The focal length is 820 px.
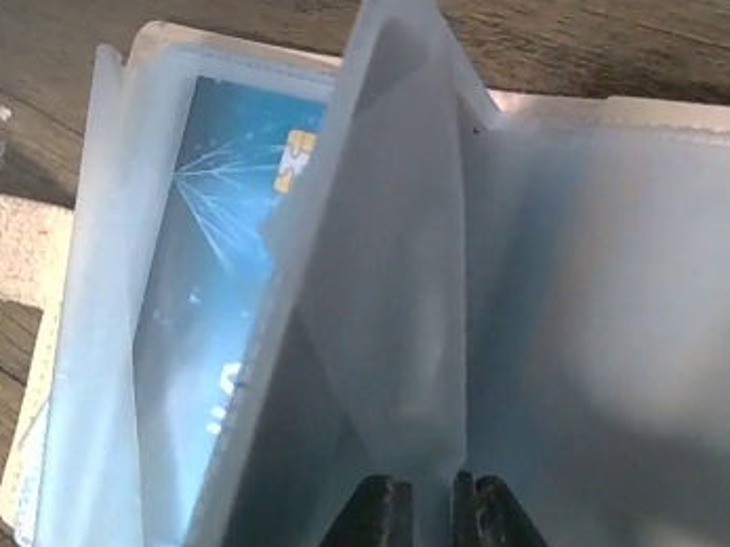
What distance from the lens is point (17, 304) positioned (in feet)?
0.59

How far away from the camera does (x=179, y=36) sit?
167 millimetres

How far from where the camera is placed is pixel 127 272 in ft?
0.48

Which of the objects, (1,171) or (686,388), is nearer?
(686,388)

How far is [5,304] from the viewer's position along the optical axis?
18.2 cm

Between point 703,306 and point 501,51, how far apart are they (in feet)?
0.17

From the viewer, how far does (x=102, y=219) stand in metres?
0.15

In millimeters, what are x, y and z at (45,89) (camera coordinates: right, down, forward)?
(-71, -41, 184)

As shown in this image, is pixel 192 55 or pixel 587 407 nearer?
pixel 587 407

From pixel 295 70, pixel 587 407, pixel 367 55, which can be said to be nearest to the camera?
pixel 367 55

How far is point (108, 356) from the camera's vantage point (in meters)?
0.14

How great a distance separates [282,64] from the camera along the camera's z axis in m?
0.15

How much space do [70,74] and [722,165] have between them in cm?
13.7

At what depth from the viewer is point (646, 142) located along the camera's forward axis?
0.384 feet

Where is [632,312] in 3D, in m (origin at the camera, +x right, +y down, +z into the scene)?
(0.038, 0.005, 0.114)

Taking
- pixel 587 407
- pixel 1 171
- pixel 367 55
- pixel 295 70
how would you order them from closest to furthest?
pixel 367 55
pixel 587 407
pixel 295 70
pixel 1 171

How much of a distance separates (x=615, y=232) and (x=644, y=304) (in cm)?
1.1

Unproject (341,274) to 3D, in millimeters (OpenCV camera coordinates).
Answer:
(-2, 0, 93)

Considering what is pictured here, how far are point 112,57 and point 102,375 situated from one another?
0.227 ft

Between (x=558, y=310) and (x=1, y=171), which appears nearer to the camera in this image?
(x=558, y=310)

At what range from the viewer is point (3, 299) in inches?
7.19

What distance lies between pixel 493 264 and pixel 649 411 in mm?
31
